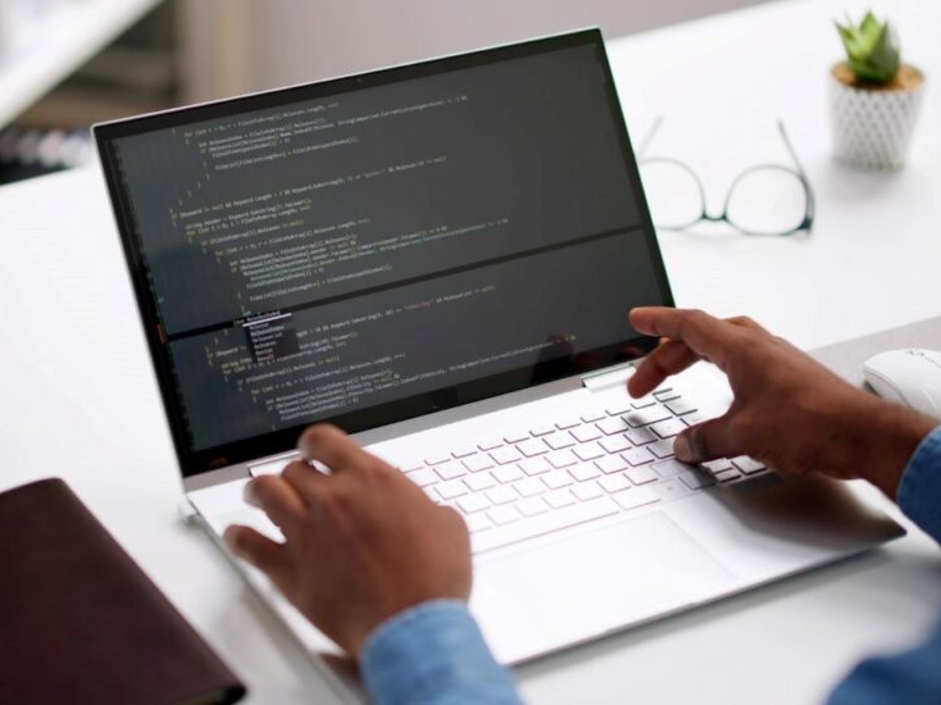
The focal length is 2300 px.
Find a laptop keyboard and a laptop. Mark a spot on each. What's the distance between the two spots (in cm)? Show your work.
Laptop keyboard: at (572, 471), depth ≈ 135.6 cm
Laptop: at (449, 331), depth ≈ 139.1 cm
Difference in the image plane ≈ 10.9 cm
Depth difference = 139.1 − 135.6 = 3.5 cm
Distance = √(difference in the image plane² + depth difference²) = √(10.9² + 3.5²) = 11.4 cm
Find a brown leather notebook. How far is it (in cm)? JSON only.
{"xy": [10, 609], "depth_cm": 119.9}
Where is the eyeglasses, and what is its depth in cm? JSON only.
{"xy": [742, 200], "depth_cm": 171.0}
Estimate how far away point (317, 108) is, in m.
1.389
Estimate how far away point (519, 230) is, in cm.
142.3
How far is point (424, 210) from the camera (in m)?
1.403
